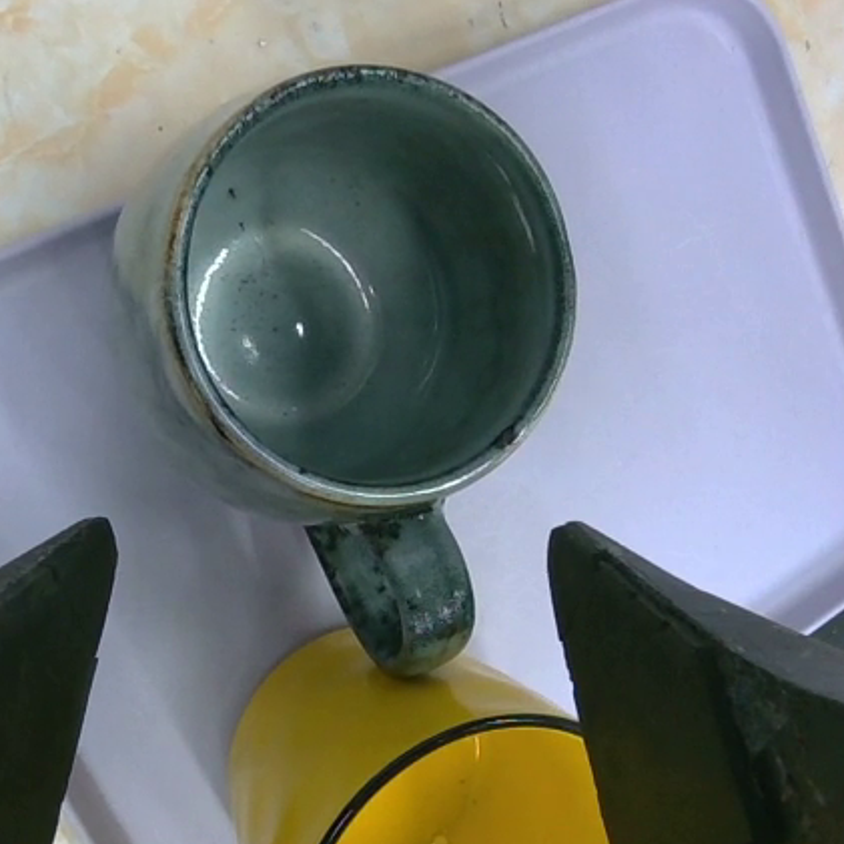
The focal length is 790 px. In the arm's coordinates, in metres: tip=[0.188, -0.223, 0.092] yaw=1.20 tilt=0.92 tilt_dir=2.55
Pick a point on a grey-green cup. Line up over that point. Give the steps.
Grey-green cup: at (345, 271)
Spot straight below the gripper: (311, 534)
Offset right in the picture ≈ 0.023 m
Offset up in the picture ≈ 0.069 m
Picture right, in the arm's axes = (cos(yaw), sin(yaw)) = (cos(1.20), sin(1.20)) = (0.362, 0.932)
Picture up, in the arm's axes = (-sin(yaw), cos(yaw)) = (-0.932, 0.362)
Move = offset right · picture right + offset up · picture up = 0.023 · (0.362, 0.932) + 0.069 · (-0.932, 0.362) = (-0.056, 0.046) m
Target = tip + move = (0.188, -0.223) + (-0.056, 0.046) = (0.132, -0.177) m
Length of the move = √((-0.056)² + 0.046²) = 0.072 m
Lined up to begin with (within 0.02 m)? 0.072 ≥ 0.02, so no
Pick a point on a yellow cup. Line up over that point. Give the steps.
Yellow cup: at (411, 800)
Spot straight below the gripper: (311, 534)
Offset right in the picture ≈ 0.044 m
Offset up in the picture ≈ -0.085 m
Picture right, in the arm's axes = (cos(yaw), sin(yaw)) = (cos(1.20), sin(1.20)) = (0.362, 0.932)
Picture up, in the arm's axes = (-sin(yaw), cos(yaw)) = (-0.932, 0.362)
Move = offset right · picture right + offset up · picture up = 0.044 · (0.362, 0.932) + (-0.085) · (-0.932, 0.362) = (0.095, 0.010) m
Target = tip + move = (0.188, -0.223) + (0.095, 0.010) = (0.283, -0.213) m
Length of the move = √(0.095² + 0.010²) = 0.096 m
Lined up to begin with (within 0.02 m)? 0.096 ≥ 0.02, so no
